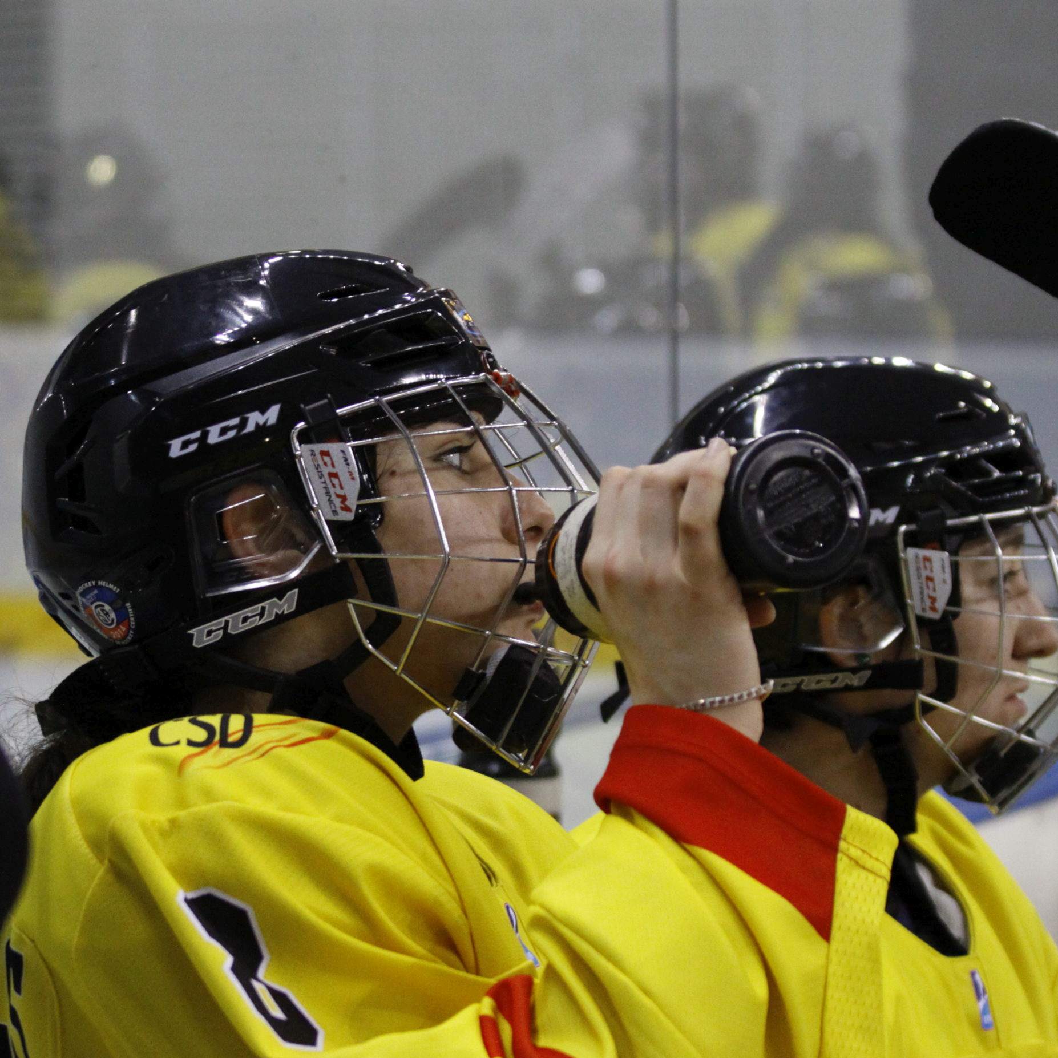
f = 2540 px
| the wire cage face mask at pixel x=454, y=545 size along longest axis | 0.2 metres |
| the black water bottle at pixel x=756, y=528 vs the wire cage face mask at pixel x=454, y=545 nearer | The black water bottle |
